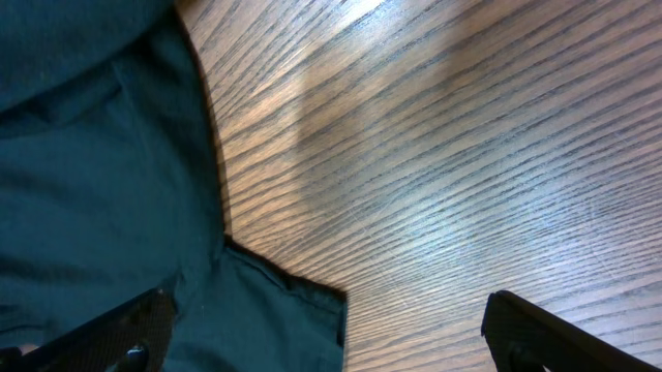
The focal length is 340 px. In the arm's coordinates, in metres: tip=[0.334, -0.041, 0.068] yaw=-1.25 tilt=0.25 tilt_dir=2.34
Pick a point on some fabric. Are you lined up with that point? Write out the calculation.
Fabric: pixel (111, 221)
Where the gripper would land: (365, 178)
Offset right in the picture ≈ -0.155 m
Offset up in the picture ≈ -0.049 m
Picture right, in the arm's axes = (cos(yaw), sin(yaw)) = (cos(-1.25), sin(-1.25)) = (0.315, -0.949)
Picture up, in the arm's axes = (-sin(yaw), cos(yaw)) = (0.949, 0.315)
Move = offset right · picture right + offset up · picture up = -0.155 · (0.315, -0.949) + (-0.049) · (0.949, 0.315) = (-0.095, 0.132) m
Goal = tip + move = (0.334, -0.041) + (-0.095, 0.132) = (0.239, 0.091) m
Length of the move = √((-0.095)² + 0.132²) = 0.163 m
Lined up (within 0.02 m)? 0.163 ≥ 0.02, so no
